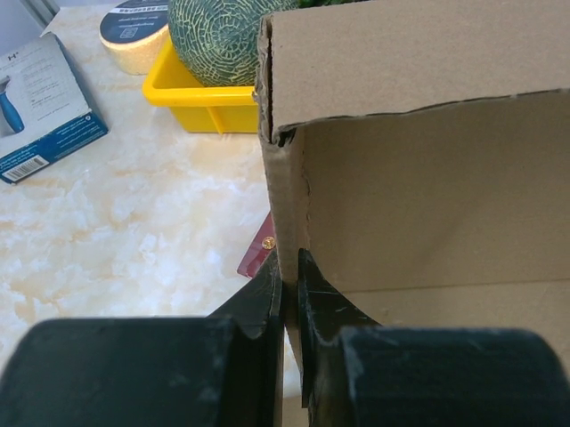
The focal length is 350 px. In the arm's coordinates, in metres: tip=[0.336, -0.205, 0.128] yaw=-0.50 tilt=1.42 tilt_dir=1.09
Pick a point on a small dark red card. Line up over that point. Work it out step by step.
Small dark red card: pixel (262, 245)
Spot straight below the gripper: (312, 324)
Gap right in the image ≈ -0.038 m
Gap up in the image ≈ 0.064 m
Image right, in the arm's axes = (cos(yaw), sin(yaw)) = (cos(-0.50), sin(-0.50)) = (0.878, -0.479)
Image up, in the arm's axes = (-sin(yaw), cos(yaw)) = (0.479, 0.878)
Move = gap right × image right + gap up × image up = -0.038 × (0.878, -0.479) + 0.064 × (0.479, 0.878) = (-0.003, 0.074) m
Goal = tip + move = (0.336, -0.205) + (-0.003, 0.074) = (0.333, -0.131) m
Distance to move = √((-0.003)² + 0.074²) = 0.074 m
Lined up before moving (within 0.02 m)? 0.074 ≥ 0.02, so no
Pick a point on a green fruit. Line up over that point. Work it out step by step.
Green fruit: pixel (212, 31)
Spot straight below the gripper: (312, 324)
Gap right in the image ≈ -0.066 m
Gap up in the image ≈ 0.207 m
Image right, in the arm's axes = (cos(yaw), sin(yaw)) = (cos(-0.50), sin(-0.50)) = (0.878, -0.479)
Image up, in the arm's axes = (-sin(yaw), cos(yaw)) = (0.479, 0.878)
Move = gap right × image right + gap up × image up = -0.066 × (0.878, -0.479) + 0.207 × (0.479, 0.878) = (0.041, 0.213) m
Goal = tip + move = (0.336, -0.205) + (0.041, 0.213) = (0.377, 0.008) m
Distance to move = √(0.041² + 0.213²) = 0.217 m
Lined up before moving (within 0.02 m)? 0.217 ≥ 0.02, so no
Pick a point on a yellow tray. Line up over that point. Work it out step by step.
Yellow tray: pixel (223, 110)
Spot straight below the gripper: (312, 324)
Gap right in the image ≈ -0.070 m
Gap up in the image ≈ 0.177 m
Image right, in the arm's axes = (cos(yaw), sin(yaw)) = (cos(-0.50), sin(-0.50)) = (0.878, -0.479)
Image up, in the arm's axes = (-sin(yaw), cos(yaw)) = (0.479, 0.878)
Move = gap right × image right + gap up × image up = -0.070 × (0.878, -0.479) + 0.177 × (0.479, 0.878) = (0.023, 0.189) m
Goal = tip + move = (0.336, -0.205) + (0.023, 0.189) = (0.359, -0.016) m
Distance to move = √(0.023² + 0.189²) = 0.190 m
Lined up before moving (within 0.02 m)? 0.190 ≥ 0.02, so no
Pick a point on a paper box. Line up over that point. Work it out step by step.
Paper box: pixel (414, 126)
Spot straight below the gripper: (312, 324)
Gap right in the image ≈ 0.055 m
Gap up in the image ≈ 0.045 m
Image right, in the arm's axes = (cos(yaw), sin(yaw)) = (cos(-0.50), sin(-0.50)) = (0.878, -0.479)
Image up, in the arm's axes = (-sin(yaw), cos(yaw)) = (0.479, 0.878)
Move = gap right × image right + gap up × image up = 0.055 × (0.878, -0.479) + 0.045 × (0.479, 0.878) = (0.070, 0.013) m
Goal = tip + move = (0.336, -0.205) + (0.070, 0.013) = (0.406, -0.192) m
Distance to move = √(0.070² + 0.013²) = 0.071 m
Lined up before moving (within 0.02 m)? 0.071 ≥ 0.02, so no
